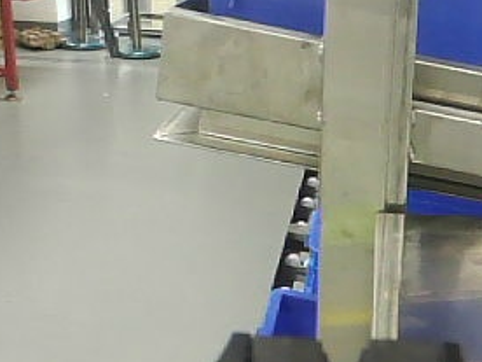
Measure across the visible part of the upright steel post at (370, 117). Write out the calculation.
True size ~ 6.1 cm
Edges: (322, 115), (409, 119)
Size in pixels = sqrt((409 - 322)**2 + (119 - 115)**2) = 87 px
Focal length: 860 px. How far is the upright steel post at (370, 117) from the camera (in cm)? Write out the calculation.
Distance from the camera = focal length * true size / size in pixels = 860 * 6.1 / 87 = 60.3 cm
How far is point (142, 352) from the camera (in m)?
1.926
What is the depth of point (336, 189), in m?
0.617
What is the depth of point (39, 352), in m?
1.910
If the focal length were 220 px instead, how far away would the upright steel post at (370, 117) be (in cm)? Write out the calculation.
Distance from the camera = focal length * true size / size in pixels = 220 * 6.1 / 87 = 15.4 cm
